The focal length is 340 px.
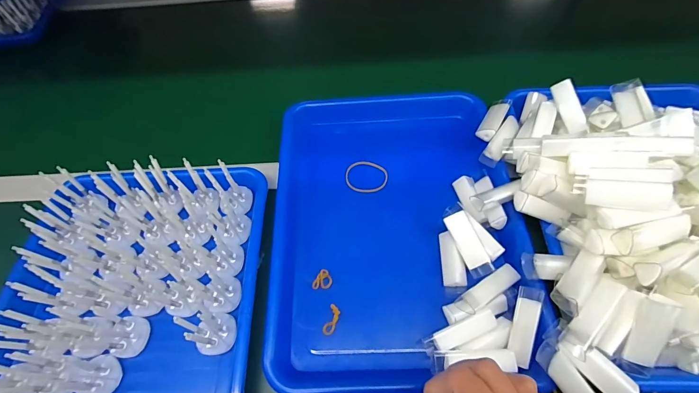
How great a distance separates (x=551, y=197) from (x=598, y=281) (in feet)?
0.255

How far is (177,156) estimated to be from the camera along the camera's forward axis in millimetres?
929

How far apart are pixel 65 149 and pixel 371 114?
2.214 ft

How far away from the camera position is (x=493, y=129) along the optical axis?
37.5cm

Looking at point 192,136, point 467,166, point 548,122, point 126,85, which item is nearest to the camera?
point 548,122

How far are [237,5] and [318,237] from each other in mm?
734

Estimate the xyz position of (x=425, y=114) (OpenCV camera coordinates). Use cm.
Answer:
(9.9, -10.7, 44.9)

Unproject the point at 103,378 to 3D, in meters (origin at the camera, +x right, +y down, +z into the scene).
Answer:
(-0.215, 0.159, 0.286)

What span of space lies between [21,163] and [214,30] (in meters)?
0.496

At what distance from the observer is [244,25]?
857 mm

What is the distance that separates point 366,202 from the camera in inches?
15.20

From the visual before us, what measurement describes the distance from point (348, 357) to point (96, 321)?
0.783ft

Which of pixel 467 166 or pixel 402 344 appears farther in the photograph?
pixel 467 166

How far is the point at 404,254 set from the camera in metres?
0.353

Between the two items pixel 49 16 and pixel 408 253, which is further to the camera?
pixel 49 16

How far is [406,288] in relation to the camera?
0.334 meters

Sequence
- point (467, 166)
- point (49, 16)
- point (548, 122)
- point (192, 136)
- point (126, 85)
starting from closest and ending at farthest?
1. point (548, 122)
2. point (467, 166)
3. point (49, 16)
4. point (126, 85)
5. point (192, 136)

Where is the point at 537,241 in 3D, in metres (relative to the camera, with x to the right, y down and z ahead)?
(0.178, 0.043, 0.327)

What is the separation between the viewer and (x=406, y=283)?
0.337 meters

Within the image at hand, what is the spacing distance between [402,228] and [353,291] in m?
0.087

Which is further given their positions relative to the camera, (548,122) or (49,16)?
(49,16)

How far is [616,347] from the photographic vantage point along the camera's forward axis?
265 mm

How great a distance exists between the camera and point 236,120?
0.972m
